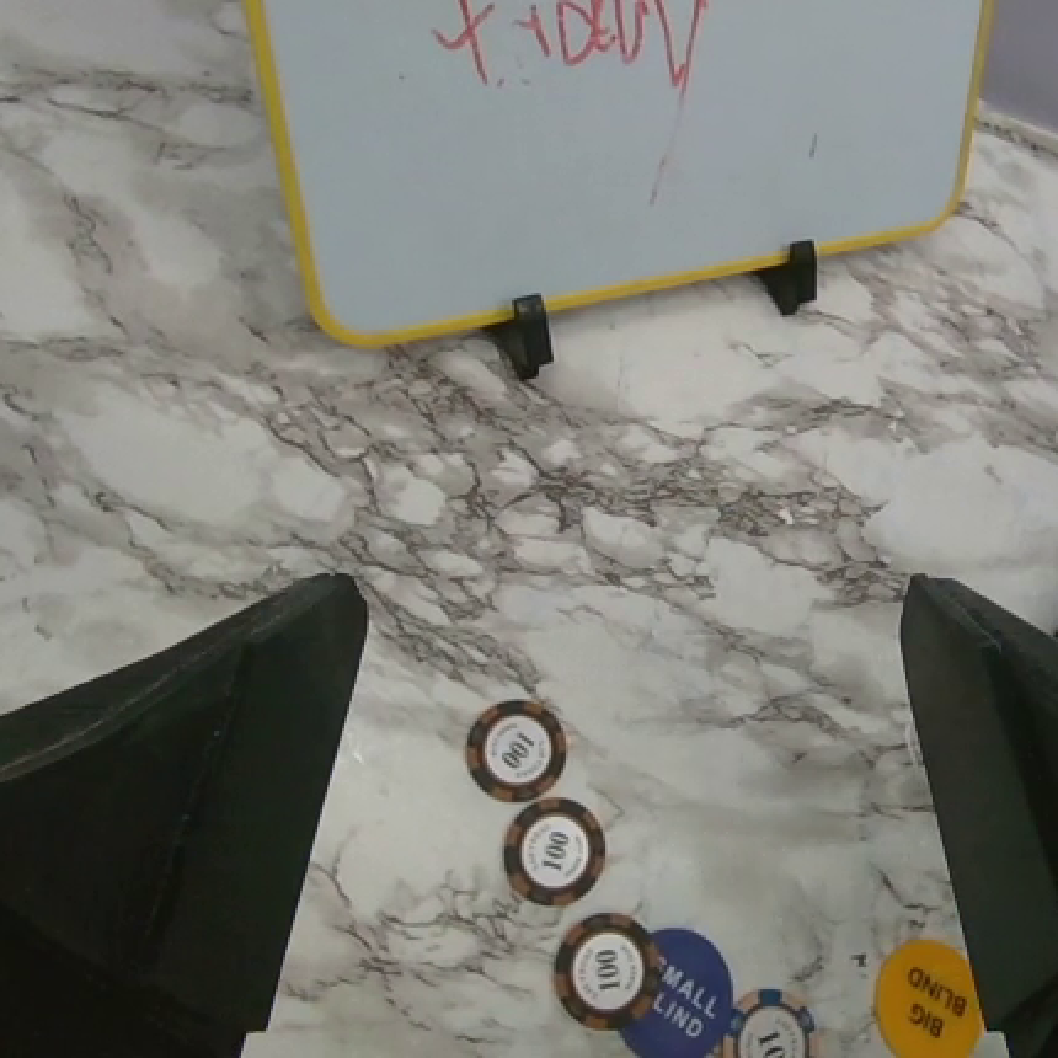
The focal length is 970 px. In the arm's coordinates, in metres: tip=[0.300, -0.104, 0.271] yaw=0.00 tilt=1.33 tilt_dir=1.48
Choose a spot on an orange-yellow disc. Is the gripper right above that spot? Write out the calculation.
Orange-yellow disc: pixel (928, 1010)
Spot straight below the gripper: (435, 797)
Gap right in the picture ≈ 0.207 m
Gap up in the picture ≈ -0.078 m
Picture right, in the arm's axes = (cos(yaw), sin(yaw)) = (cos(0.00), sin(0.00)) = (1.000, 0.000)
Picture up, in the arm's axes = (-sin(yaw), cos(yaw)) = (0.000, 1.000)
Move = gap right × picture right + gap up × picture up = 0.207 × (1.000, 0.000) + (-0.078) × (0.000, 1.000) = (0.207, -0.078) m
New position = tip + move = (0.300, -0.104) + (0.207, -0.078) = (0.507, -0.182) m
Distance to move = √(0.207² + (-0.078)²) = 0.221 m
Lined up (within 0.02 m)? 0.221 ≥ 0.02, so no
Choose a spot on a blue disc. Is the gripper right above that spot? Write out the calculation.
Blue disc: pixel (690, 1019)
Spot straight below the gripper: (435, 797)
Gap right in the picture ≈ 0.103 m
Gap up in the picture ≈ -0.078 m
Picture right, in the arm's axes = (cos(yaw), sin(yaw)) = (cos(0.00), sin(0.00)) = (1.000, 0.000)
Picture up, in the arm's axes = (-sin(yaw), cos(yaw)) = (0.000, 1.000)
Move = gap right × picture right + gap up × picture up = 0.103 × (1.000, 0.000) + (-0.078) × (0.000, 1.000) = (0.103, -0.078) m
New position = tip + move = (0.300, -0.104) + (0.103, -0.078) = (0.403, -0.182) m
Distance to move = √(0.103² + (-0.078)²) = 0.129 m
Lined up (within 0.02 m)? 0.129 ≥ 0.02, so no
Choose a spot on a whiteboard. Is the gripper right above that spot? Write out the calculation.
Whiteboard: pixel (574, 92)
Spot straight below the gripper: (435, 797)
Gap right in the picture ≈ 0.018 m
Gap up in the picture ≈ 0.268 m
Picture right, in the arm's axes = (cos(yaw), sin(yaw)) = (cos(0.00), sin(0.00)) = (1.000, 0.000)
Picture up, in the arm's axes = (-sin(yaw), cos(yaw)) = (0.000, 1.000)
Move = gap right × picture right + gap up × picture up = 0.018 × (1.000, 0.000) + 0.268 × (0.000, 1.000) = (0.018, 0.268) m
New position = tip + move = (0.300, -0.104) + (0.018, 0.268) = (0.318, 0.164) m
Distance to move = √(0.018² + 0.268²) = 0.269 m
Lined up (within 0.02 m)? 0.269 ≥ 0.02, so no
